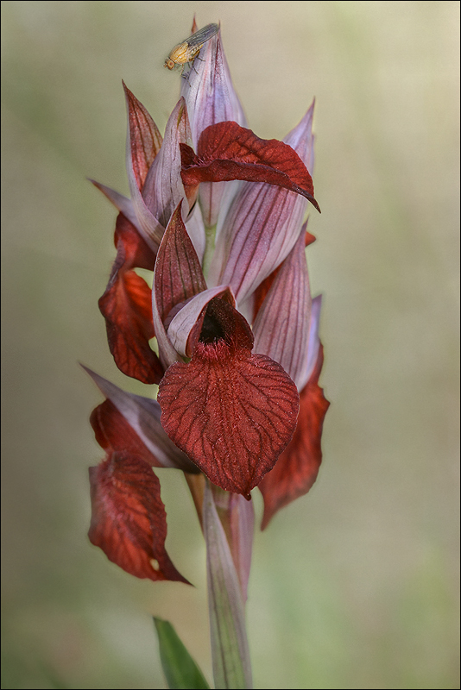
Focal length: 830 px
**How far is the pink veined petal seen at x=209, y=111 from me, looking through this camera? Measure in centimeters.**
12.4

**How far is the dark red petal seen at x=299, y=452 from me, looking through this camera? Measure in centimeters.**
14.9

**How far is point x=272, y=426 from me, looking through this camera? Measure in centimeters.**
11.1

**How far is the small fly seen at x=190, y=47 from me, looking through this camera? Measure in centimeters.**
12.0

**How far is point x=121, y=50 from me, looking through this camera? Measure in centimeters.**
20.2

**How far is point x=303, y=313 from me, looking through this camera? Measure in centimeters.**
13.1

